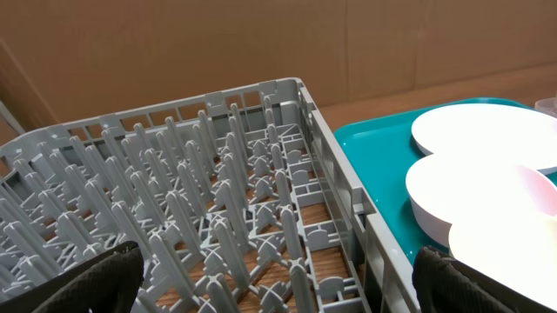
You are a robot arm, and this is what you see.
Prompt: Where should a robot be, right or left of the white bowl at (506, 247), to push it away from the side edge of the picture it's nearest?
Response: right

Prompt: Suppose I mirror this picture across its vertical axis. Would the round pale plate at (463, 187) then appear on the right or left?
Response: left

